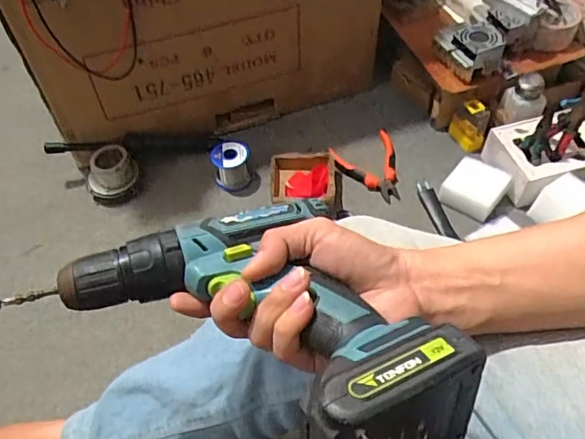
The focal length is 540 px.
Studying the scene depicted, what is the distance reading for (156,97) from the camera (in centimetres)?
92.2

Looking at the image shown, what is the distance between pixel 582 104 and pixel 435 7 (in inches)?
14.76

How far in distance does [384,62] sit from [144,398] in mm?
767

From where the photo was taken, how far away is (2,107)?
1.114 m

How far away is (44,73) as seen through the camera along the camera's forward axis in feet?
2.695

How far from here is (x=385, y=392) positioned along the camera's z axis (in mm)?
245

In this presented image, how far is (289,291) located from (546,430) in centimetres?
17.8

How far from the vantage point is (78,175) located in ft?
3.229

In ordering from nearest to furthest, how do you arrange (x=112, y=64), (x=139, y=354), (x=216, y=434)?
1. (x=216, y=434)
2. (x=139, y=354)
3. (x=112, y=64)

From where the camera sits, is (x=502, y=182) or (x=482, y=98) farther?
(x=482, y=98)

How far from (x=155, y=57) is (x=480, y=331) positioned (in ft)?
2.297

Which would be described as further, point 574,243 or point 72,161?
point 72,161

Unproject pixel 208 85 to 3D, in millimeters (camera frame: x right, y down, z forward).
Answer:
(-148, -236, 937)

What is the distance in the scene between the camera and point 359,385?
9.72 inches

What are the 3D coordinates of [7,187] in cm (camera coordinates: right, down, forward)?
(-52.8, -5.8, 96.4)

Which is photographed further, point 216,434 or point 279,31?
point 279,31

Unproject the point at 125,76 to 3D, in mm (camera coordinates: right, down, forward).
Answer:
(-276, -237, 872)

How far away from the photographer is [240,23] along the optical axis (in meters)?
0.854

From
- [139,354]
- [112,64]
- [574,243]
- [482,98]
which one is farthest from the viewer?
[482,98]

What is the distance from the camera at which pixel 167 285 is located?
36.8 centimetres

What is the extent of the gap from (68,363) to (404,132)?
70.2 centimetres

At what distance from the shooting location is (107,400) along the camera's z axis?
581mm

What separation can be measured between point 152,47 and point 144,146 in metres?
0.209
